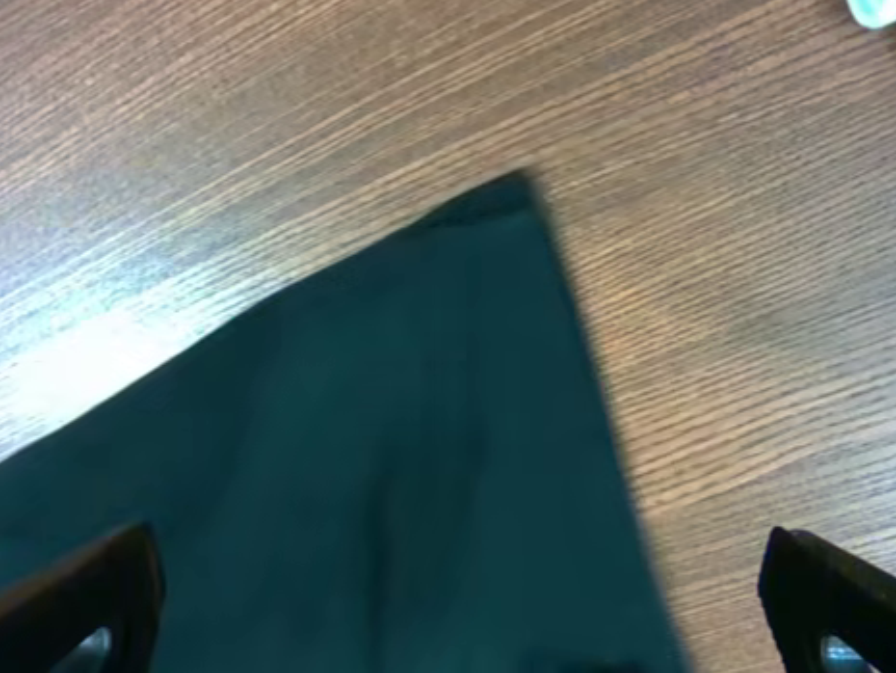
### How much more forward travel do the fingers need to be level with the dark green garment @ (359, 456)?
11.8 centimeters

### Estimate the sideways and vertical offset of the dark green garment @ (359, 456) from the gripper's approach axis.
left 4.4 centimeters, then down 6.8 centimeters

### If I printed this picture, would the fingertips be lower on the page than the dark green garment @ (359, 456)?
yes

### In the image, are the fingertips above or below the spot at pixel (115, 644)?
above

